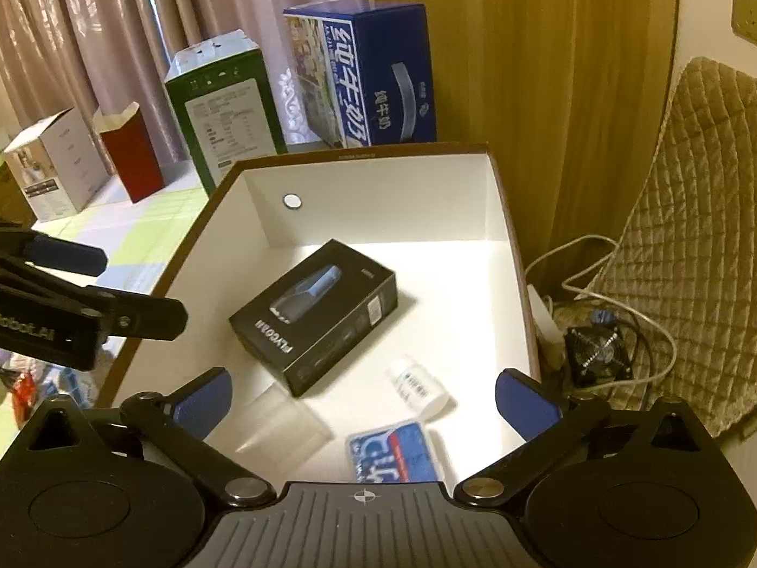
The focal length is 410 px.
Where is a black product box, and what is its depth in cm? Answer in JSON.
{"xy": [315, 314], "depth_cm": 31.2}
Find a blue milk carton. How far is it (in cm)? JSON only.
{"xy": [363, 57], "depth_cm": 37.1}
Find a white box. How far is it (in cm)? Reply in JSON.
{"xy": [54, 159], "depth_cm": 53.9}
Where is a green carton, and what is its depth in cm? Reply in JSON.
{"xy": [219, 88], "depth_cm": 42.0}
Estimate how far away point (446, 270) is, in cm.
38.0
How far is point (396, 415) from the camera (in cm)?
28.7
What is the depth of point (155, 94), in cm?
128.5
